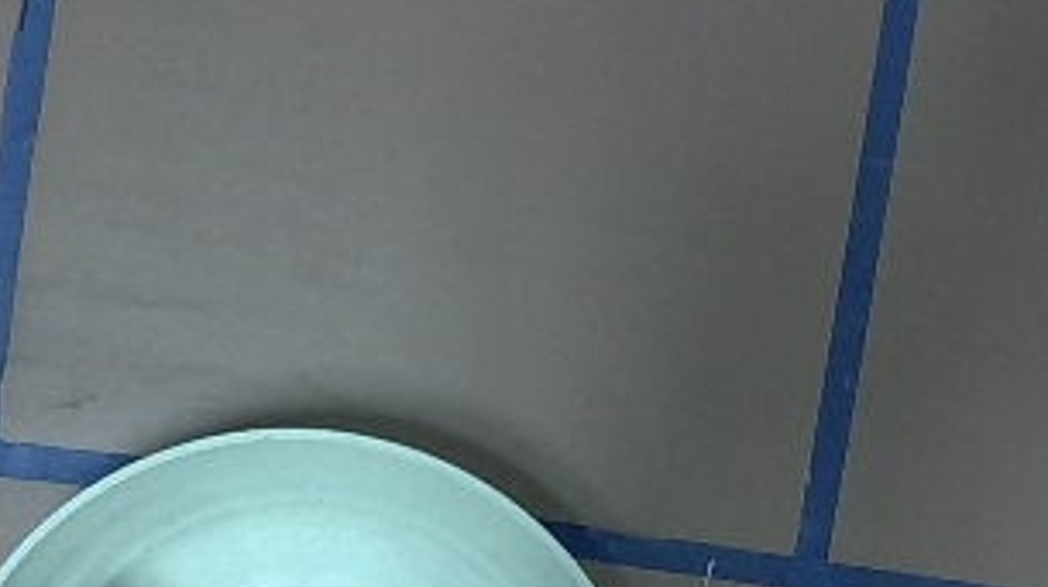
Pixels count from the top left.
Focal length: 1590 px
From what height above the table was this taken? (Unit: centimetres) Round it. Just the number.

46

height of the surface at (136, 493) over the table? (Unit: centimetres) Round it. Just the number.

2

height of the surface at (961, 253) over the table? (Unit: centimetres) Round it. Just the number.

0

